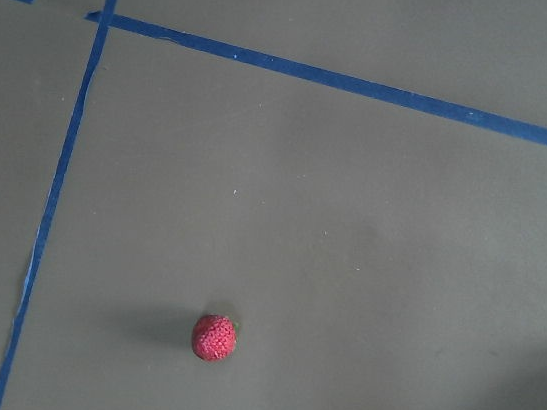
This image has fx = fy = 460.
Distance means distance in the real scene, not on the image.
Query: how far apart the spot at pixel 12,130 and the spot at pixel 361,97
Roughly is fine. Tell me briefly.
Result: Roughly 11 inches.
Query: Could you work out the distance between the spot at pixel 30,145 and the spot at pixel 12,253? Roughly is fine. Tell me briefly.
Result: Around 4 inches, point to point.
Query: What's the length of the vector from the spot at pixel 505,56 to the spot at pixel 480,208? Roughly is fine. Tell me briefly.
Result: About 4 inches apart.
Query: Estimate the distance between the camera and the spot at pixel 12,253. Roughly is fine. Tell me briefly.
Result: Somewhere near 15 inches.
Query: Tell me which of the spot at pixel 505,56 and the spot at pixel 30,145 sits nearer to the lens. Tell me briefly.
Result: the spot at pixel 505,56
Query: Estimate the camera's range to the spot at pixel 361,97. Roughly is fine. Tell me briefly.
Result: Its depth is about 12 inches.
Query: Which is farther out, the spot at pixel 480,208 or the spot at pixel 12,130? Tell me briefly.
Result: Probably the spot at pixel 12,130.
